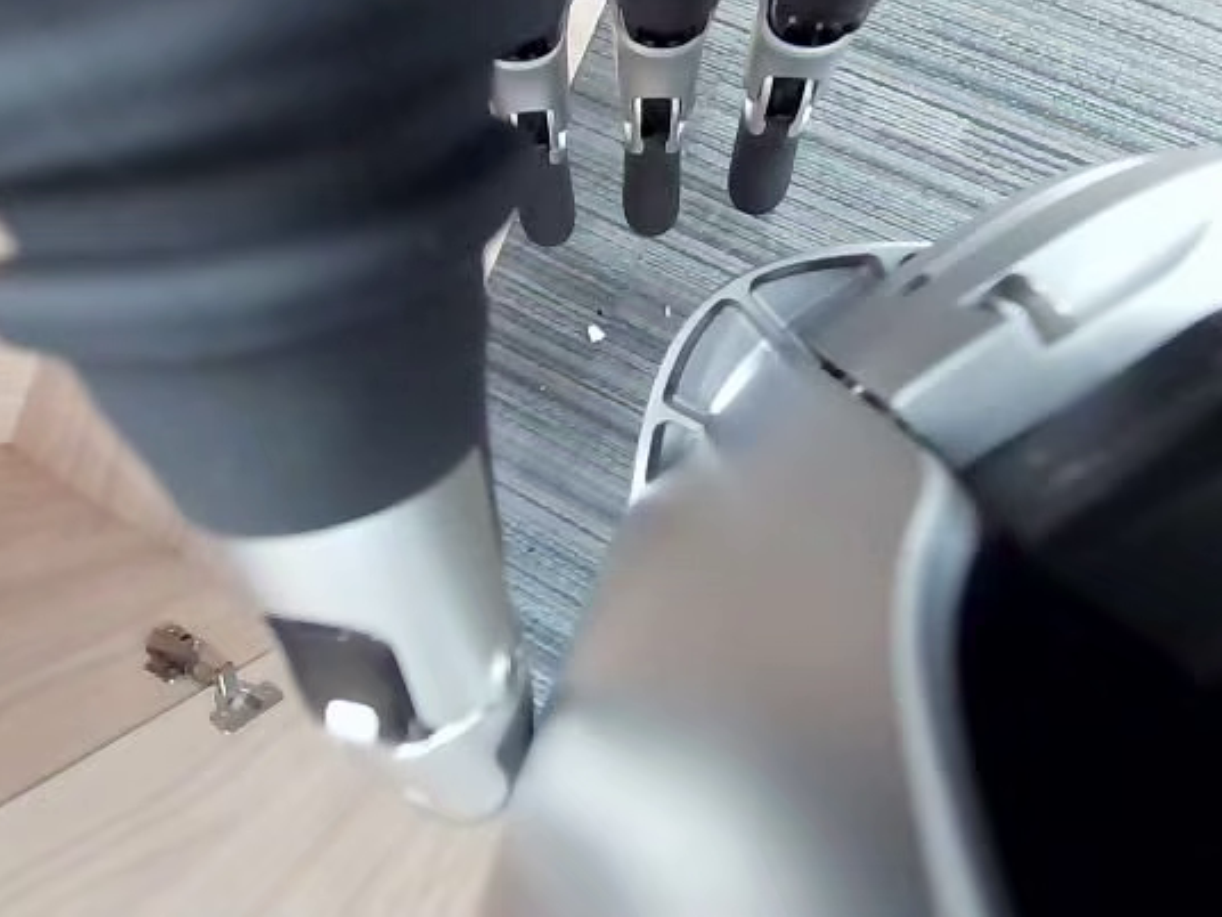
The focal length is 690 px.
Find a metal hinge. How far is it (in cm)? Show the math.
Position in the image: (178, 653)
Edges: (146, 644), (258, 714)
Span in pixels = √((258 − 146)² + (714 − 644)²) = 132 px
Physical span ≈ 9.6 cm
Distance from the camera = focal length × physical span ÷ span in pixels = 690 × 9.6 ÷ 132 = 50.2 cm
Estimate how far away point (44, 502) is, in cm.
58.5
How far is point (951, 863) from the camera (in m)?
0.061
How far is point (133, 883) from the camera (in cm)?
36.1
